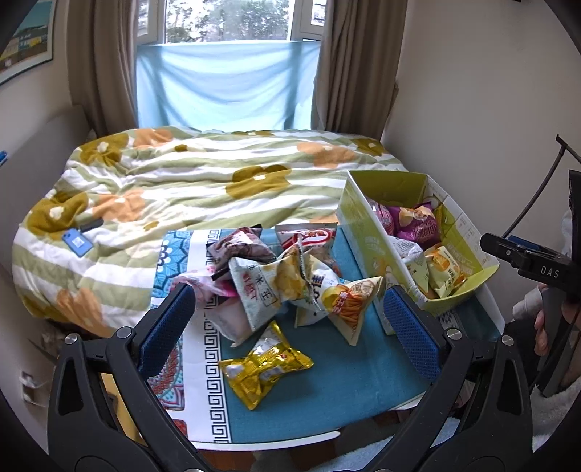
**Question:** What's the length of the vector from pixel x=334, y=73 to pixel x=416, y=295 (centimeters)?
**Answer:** 131.8 centimeters

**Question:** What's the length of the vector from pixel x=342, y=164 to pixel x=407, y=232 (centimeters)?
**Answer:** 72.7 centimeters

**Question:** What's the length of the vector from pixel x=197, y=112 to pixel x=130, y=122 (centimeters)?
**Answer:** 46.0 centimeters

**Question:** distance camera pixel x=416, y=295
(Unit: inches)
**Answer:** 10.3 inches

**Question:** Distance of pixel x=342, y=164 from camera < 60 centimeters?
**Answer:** no

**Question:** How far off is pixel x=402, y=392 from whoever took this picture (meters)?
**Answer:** 0.256 meters

